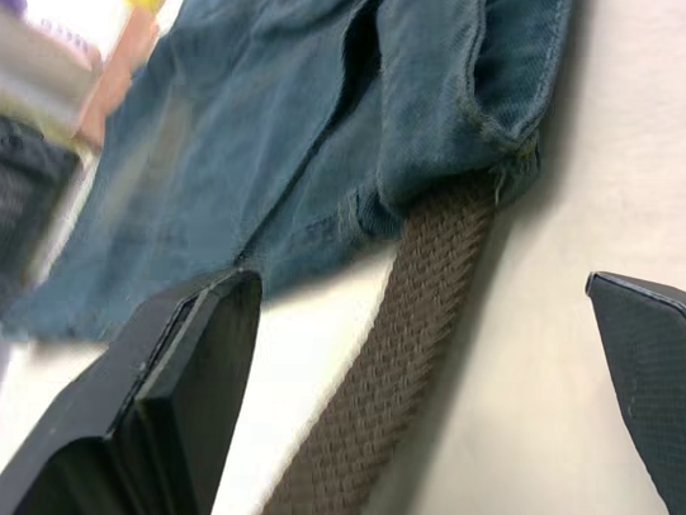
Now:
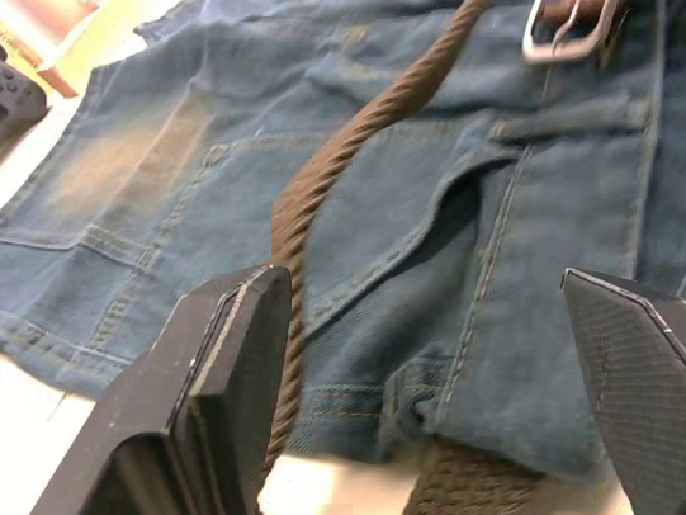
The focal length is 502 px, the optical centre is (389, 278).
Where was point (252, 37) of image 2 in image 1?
[206, 27]
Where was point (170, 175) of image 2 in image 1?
[171, 163]
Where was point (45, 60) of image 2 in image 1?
[73, 127]
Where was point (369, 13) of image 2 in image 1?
out of view
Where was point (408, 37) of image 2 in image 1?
out of view
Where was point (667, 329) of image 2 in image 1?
on the gripper
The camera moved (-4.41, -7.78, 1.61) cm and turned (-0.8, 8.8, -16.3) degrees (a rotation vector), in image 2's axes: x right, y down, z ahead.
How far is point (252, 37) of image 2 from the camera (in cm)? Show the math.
Match in image 1: (206, 27)
Lens distortion: small
With the camera's turn undone = (206, 27) rotated by (0.8, -8.8, 16.3) degrees = (199, -53)
Parallax in y = -53 - 37 = -90 px
Pixels from centre = -53 - 278 = -331 px
Depth = (focal length * move down - pixels from centre * move ahead) / parallax = (502 * (-7.78) - (-331) * 1.61) / (-90) = (-3905.56 - (-532.91)) / (-90) = -3372.65 / (-90) = 37.5 cm
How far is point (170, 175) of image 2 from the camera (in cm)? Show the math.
Match in image 1: (171, 163)
Lens distortion: small
With the camera's turn undone = (171, 163) rotated by (0.8, -8.8, 16.3) degrees = (119, 74)
Parallax in y = 74 - 175 = -101 px
Pixels from centre = 74 - 278 = -204 px
Depth = (focal length * move down - pixels from centre * move ahead) / parallax = (502 * (-7.78) - (-204) * 1.61) / (-101) = (-3905.56 - (-328.44)) / (-101) = -3577.12 / (-101) = 35.4 cm
